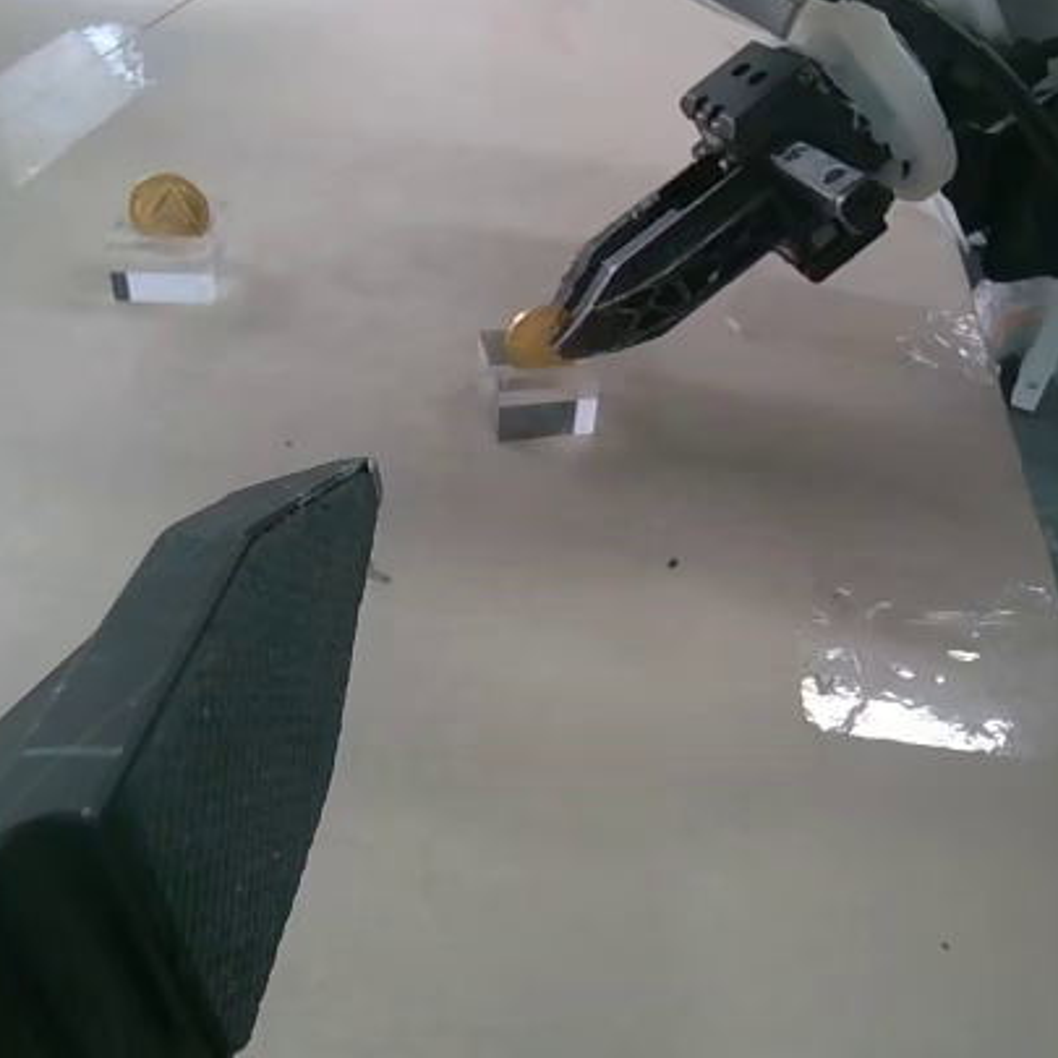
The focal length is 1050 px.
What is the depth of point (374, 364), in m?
0.300
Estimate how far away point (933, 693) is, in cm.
23.5
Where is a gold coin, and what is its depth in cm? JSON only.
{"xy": [165, 202], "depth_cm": 31.3}
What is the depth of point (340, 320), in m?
0.316
